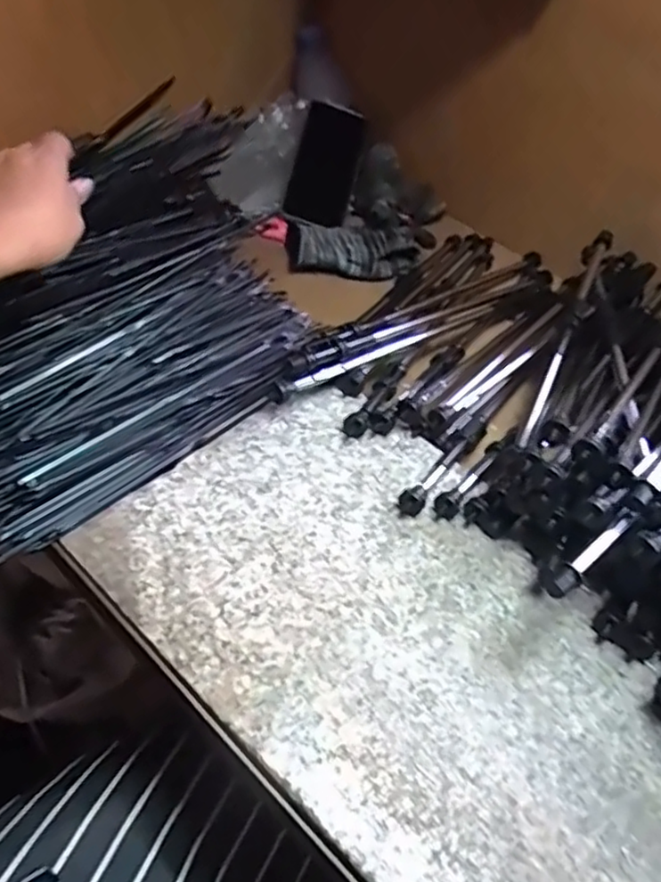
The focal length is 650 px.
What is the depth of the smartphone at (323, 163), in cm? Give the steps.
Edges: (342, 107), (310, 222)
Physical size parallel to the image plane ≈ 13.5 cm
Apparent size = sqrt((342 - 310)^2 + (222 - 107)^2) = 119 px
Depth = focal length * physical size / apparent size = 650 * 13.5 / 119 = 73.7 cm
